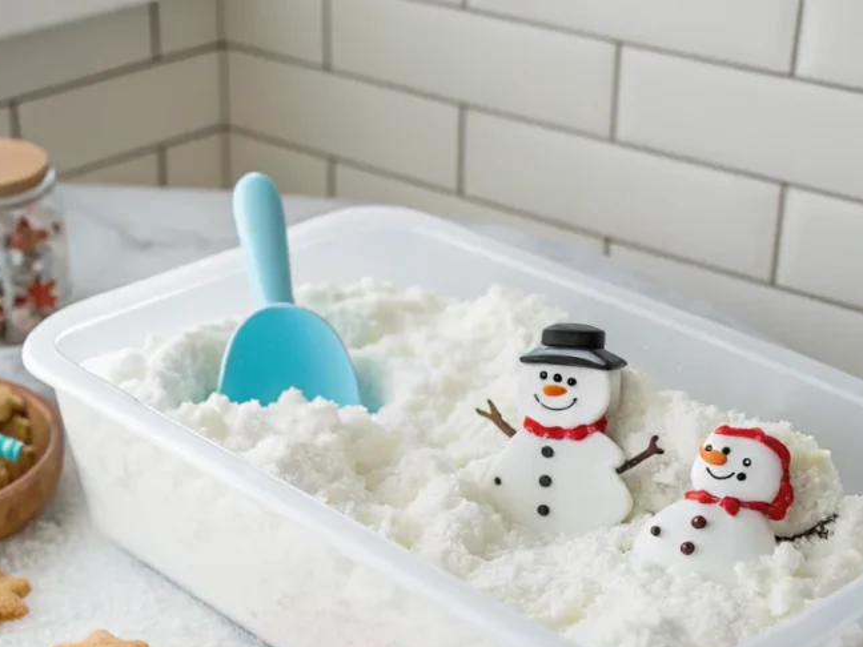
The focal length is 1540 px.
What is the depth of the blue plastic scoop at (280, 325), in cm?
100.0
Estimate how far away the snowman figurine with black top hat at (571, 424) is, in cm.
88.5
